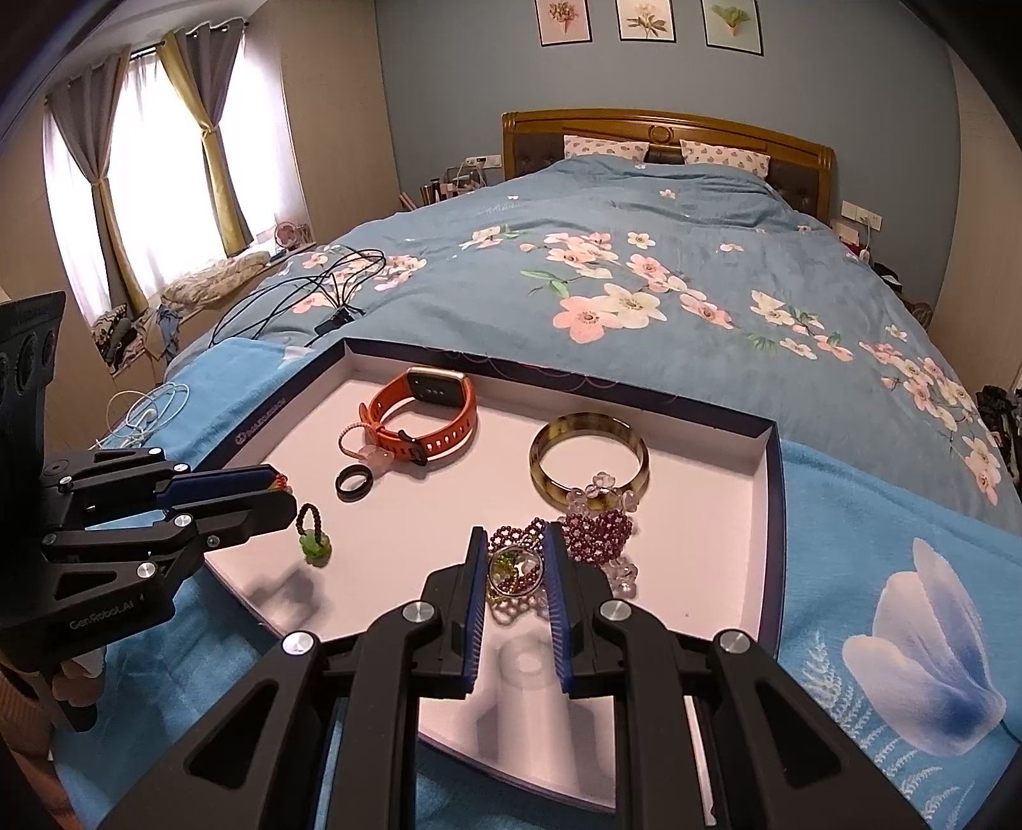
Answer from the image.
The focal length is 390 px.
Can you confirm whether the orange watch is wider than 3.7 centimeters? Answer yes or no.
Yes
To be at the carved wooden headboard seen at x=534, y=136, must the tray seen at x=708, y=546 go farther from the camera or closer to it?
Farther
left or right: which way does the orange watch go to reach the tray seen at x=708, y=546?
Right
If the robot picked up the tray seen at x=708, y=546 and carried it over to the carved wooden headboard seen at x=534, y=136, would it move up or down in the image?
Up
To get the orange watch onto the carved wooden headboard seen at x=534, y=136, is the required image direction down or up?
Up
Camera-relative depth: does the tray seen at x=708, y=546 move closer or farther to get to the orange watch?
Farther
